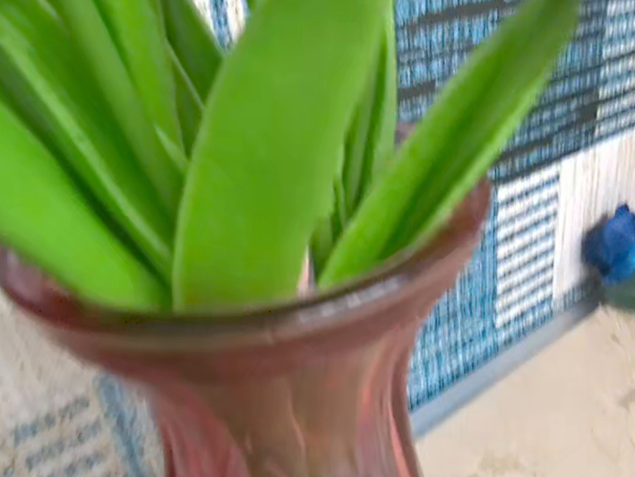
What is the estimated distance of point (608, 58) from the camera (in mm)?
429

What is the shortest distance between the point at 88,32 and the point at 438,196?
6.2 cm

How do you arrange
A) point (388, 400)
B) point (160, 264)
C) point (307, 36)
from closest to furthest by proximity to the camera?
point (307, 36), point (160, 264), point (388, 400)

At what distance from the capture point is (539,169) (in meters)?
0.420

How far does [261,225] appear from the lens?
0.297 feet

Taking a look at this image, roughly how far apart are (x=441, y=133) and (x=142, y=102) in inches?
2.06

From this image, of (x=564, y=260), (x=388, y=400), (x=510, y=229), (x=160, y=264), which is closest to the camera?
(x=160, y=264)

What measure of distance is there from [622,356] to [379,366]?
13.62 inches

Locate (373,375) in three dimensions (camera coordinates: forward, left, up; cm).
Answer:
(11.9, -1.2, -2.6)

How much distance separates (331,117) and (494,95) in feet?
0.135

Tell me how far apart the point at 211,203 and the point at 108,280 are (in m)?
0.021

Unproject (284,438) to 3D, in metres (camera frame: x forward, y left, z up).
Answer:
(0.124, 0.006, -0.039)

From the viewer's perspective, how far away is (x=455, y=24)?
339 mm

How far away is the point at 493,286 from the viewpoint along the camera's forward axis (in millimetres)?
427

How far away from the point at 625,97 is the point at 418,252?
42.9 centimetres

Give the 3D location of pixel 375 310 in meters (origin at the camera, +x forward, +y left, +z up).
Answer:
(0.100, -0.010, -0.011)

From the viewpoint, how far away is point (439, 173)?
0.372 feet

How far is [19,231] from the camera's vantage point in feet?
0.284

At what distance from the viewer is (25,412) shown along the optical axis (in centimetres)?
26.6

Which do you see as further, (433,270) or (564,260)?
(564,260)

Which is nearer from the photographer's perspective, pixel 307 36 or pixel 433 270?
pixel 307 36

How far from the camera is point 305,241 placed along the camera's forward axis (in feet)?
0.311

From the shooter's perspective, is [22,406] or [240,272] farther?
[22,406]
